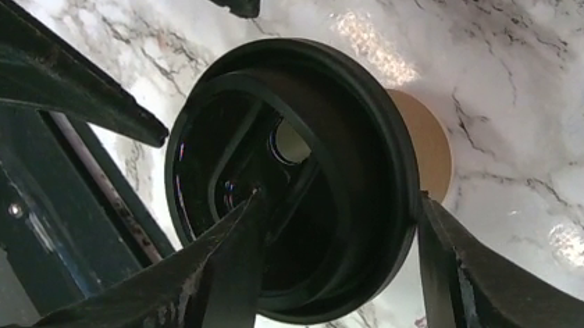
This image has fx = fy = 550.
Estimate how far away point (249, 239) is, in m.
0.128
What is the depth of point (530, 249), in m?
0.234
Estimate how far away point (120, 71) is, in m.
0.349
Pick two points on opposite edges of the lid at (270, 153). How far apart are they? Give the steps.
Physical size ≈ 8.4 cm
Edges: (194, 85), (399, 269)
Size in the image = √((399 - 194)² + (269 - 85)²) = 275 px
